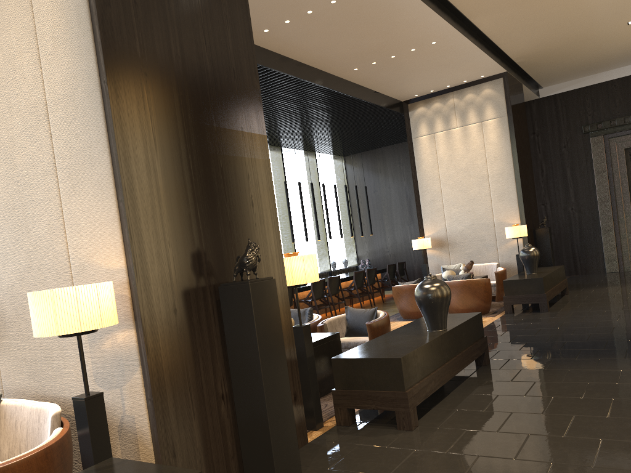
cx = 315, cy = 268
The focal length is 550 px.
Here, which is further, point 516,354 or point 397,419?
point 516,354

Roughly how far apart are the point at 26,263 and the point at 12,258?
0.16 meters

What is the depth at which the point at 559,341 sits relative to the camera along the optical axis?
5.96m

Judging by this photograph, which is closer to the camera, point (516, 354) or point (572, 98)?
point (516, 354)

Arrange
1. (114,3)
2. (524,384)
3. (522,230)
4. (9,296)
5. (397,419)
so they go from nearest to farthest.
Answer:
(114,3) < (9,296) < (397,419) < (524,384) < (522,230)

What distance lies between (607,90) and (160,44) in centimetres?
1172

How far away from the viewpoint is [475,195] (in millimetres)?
10662

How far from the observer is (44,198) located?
3154 mm

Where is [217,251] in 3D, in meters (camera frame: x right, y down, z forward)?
(-0.58, -0.10, 3.26)

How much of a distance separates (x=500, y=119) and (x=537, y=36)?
163 cm

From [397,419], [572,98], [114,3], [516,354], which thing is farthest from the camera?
[572,98]

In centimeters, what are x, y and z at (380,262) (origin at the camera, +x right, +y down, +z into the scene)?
(182, -19, 1527)

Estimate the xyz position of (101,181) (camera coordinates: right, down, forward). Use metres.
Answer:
(-1.12, -0.46, 2.86)

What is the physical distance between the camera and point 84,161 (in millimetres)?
2922

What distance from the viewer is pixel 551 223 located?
503 inches

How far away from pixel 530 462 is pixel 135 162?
269 cm

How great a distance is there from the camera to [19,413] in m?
3.18

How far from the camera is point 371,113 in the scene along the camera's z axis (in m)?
10.9

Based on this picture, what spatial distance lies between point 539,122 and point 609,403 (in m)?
10.4

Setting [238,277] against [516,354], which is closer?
[238,277]

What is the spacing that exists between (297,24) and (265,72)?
3.37 feet

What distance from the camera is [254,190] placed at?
11.8ft

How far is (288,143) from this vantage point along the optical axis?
12816 millimetres
